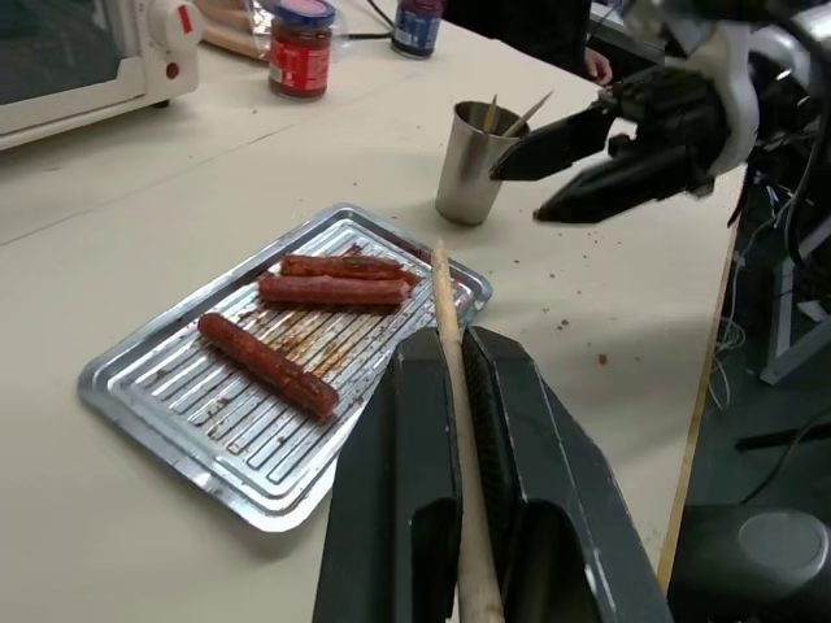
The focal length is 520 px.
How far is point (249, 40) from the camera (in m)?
0.547
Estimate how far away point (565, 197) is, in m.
0.249
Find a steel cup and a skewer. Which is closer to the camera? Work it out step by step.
Steel cup: pixel (471, 162), depth ≈ 39.4 cm
Skewer: pixel (444, 291), depth ≈ 12.6 cm
Depths: 12.6 < 39.4
Closer: skewer
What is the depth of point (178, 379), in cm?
26.3
